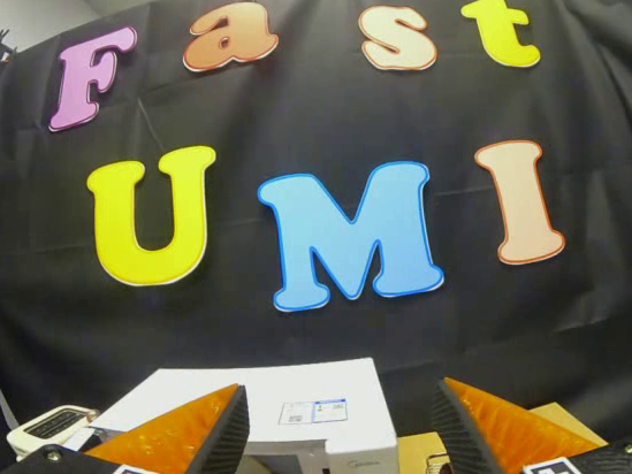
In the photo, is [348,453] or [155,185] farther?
[155,185]

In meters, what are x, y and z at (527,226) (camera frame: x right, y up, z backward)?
(0.458, 0.026, -0.706)

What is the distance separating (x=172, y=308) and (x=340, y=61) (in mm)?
709

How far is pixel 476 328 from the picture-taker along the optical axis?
0.70 m

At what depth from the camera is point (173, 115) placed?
2.372 feet

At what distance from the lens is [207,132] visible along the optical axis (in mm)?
720

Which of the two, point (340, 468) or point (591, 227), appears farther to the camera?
point (591, 227)

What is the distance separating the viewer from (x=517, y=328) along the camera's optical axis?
2.254 feet

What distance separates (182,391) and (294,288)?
31.9 centimetres

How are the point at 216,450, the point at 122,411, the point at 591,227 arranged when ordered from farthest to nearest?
1. the point at 591,227
2. the point at 122,411
3. the point at 216,450

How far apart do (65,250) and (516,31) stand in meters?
1.29

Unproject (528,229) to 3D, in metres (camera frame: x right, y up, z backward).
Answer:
(0.461, 0.018, -0.705)

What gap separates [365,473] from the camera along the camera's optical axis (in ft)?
1.10

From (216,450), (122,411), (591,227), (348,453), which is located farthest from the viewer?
(591,227)

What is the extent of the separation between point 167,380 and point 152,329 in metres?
0.17

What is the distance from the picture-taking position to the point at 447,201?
72.9 centimetres

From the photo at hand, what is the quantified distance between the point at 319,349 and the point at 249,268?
23.5 cm

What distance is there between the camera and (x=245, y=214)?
732mm

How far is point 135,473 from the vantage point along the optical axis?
0.224ft

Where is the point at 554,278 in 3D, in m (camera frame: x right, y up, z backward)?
(0.526, -0.108, -0.690)

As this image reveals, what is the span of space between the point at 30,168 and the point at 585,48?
1.51 meters

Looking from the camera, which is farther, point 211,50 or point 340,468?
point 211,50

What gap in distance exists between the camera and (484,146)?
0.73 meters
